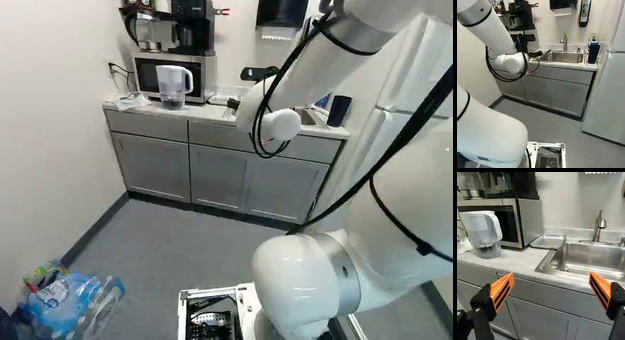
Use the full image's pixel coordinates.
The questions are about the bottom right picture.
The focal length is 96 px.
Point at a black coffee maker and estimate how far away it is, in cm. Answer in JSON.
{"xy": [512, 176], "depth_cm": 62.0}
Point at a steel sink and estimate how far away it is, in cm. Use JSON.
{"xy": [607, 261], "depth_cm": 73.9}
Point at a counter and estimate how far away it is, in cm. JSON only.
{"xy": [520, 265], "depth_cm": 50.3}
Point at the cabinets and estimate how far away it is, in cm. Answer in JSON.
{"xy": [542, 317], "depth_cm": 55.7}
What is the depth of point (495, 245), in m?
0.550
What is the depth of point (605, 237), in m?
0.809
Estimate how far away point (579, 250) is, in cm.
78.0
